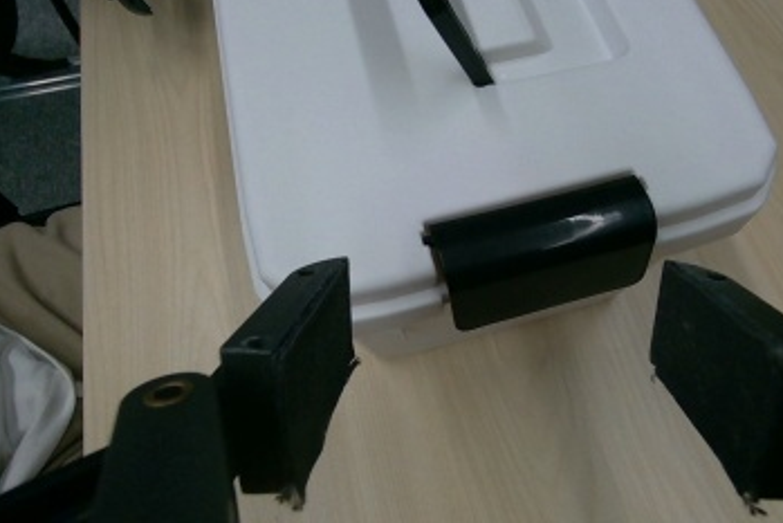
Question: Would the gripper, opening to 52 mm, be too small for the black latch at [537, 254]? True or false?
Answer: False.

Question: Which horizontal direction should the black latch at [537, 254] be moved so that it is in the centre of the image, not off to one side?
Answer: left

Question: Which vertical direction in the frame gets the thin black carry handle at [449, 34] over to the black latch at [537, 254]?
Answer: down

